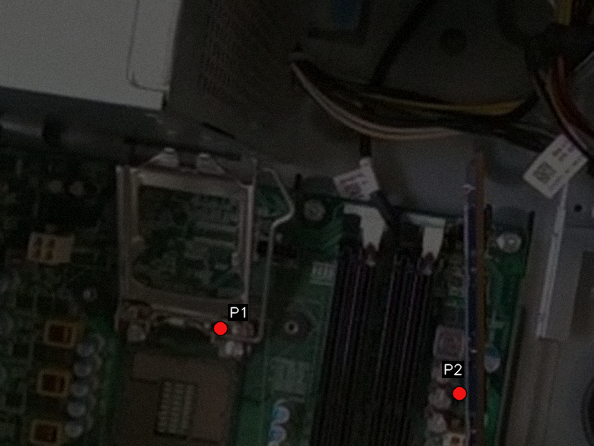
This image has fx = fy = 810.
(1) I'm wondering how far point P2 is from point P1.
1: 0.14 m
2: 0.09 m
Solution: 2
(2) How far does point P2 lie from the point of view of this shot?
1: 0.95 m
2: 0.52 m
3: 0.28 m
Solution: 3
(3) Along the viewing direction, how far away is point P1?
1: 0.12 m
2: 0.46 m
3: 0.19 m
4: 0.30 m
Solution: 4
